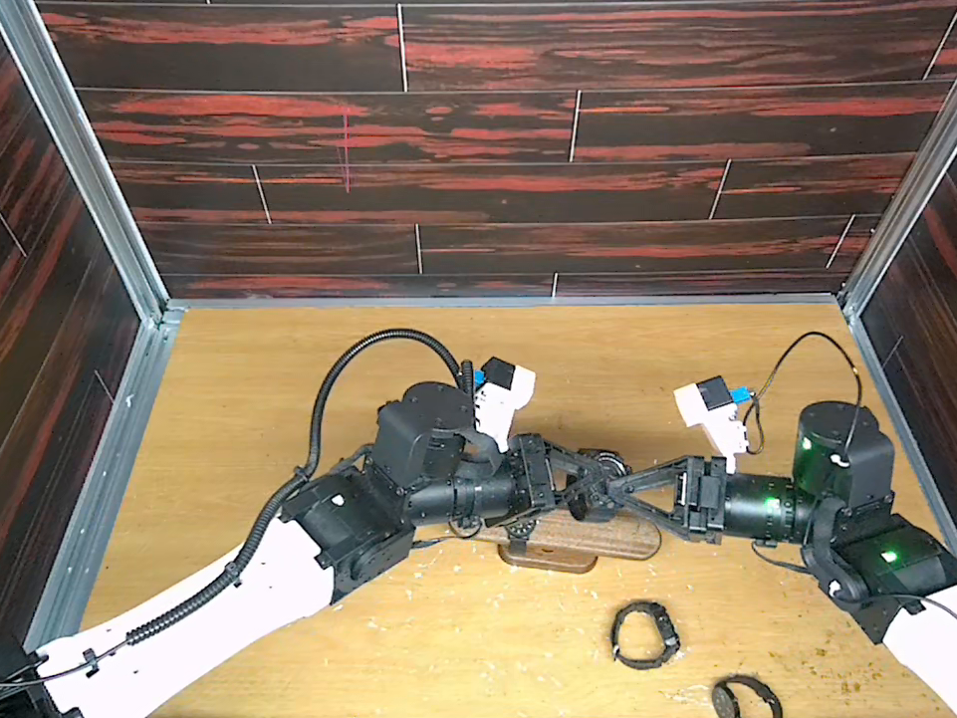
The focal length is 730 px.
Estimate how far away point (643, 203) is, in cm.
108.5
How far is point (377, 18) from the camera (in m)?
0.872
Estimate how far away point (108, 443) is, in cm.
111.1
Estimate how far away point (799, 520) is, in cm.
60.6
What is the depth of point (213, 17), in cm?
87.8
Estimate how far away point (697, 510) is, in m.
0.625
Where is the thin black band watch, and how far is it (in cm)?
(722, 697), 81.5 cm
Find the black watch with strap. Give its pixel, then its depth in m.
(670, 640), 0.838 m
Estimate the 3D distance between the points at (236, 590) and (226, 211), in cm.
75.8
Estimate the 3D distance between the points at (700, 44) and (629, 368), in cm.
47.4
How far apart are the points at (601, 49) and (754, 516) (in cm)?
59.9
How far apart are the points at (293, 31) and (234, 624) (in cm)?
71.5
